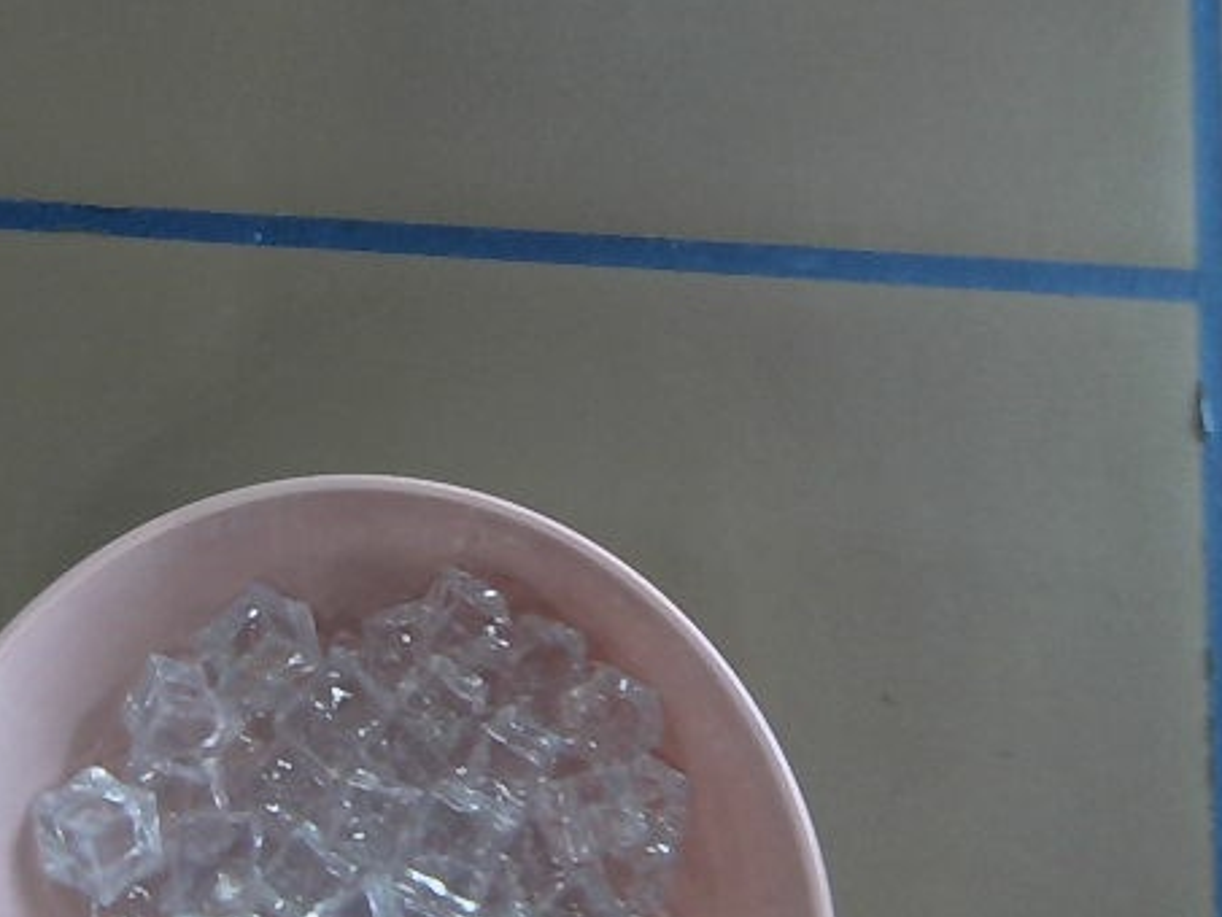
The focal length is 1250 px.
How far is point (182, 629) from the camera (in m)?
0.322
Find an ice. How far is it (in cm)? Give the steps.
Location: (98, 840)
Edges: (43, 868), (154, 801)
Apparent span = √((154 − 43)² + (868 − 801)²) = 130 px
True span ≈ 3.1 cm
Distance = focal length × true span ÷ apparent span = 1250 × 3.1 ÷ 130 = 29.8 cm
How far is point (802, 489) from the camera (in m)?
0.368
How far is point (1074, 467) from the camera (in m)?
0.368
